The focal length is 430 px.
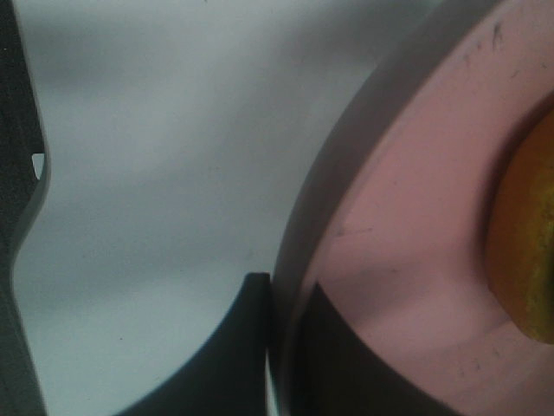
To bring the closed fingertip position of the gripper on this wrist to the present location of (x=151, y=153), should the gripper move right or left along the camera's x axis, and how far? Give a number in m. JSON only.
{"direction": "left", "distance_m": 0.056}

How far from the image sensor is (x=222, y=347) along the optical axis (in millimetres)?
79

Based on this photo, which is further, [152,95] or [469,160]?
[152,95]

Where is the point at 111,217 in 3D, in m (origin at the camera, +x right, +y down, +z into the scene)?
(-0.076, 0.012, 0.201)

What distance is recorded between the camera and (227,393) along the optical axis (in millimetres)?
64

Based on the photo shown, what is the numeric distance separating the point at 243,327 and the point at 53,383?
0.657ft

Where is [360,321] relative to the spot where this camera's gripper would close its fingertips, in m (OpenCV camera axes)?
(0.024, 0.007, 0.005)

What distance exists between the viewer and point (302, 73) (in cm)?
19.6

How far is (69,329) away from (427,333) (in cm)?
17.5

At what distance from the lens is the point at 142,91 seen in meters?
0.178

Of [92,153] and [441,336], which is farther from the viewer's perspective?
[92,153]

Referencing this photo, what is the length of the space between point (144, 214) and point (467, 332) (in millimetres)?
144

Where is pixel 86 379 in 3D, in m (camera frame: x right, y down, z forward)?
(-0.104, 0.103, 0.239)

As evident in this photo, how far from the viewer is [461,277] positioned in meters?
0.140

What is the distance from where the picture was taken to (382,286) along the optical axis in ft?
0.412

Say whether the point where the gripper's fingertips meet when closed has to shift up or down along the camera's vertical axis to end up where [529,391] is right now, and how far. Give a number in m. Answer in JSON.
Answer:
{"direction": "down", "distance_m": 0.043}

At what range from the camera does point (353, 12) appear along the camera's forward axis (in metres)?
0.196

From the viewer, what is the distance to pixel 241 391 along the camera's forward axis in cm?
6.6

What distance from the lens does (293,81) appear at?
195mm

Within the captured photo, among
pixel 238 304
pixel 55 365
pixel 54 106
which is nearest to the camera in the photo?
pixel 238 304

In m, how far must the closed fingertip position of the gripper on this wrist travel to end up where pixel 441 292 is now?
0.055

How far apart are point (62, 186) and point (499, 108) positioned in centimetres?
16.8

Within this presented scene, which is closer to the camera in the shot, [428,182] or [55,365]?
[428,182]

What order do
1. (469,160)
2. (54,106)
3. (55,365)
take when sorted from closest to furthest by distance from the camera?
(469,160), (54,106), (55,365)

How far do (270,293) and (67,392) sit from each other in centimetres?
19.7

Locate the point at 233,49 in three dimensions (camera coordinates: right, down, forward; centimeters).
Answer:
(-1.8, -5.8, 17.8)
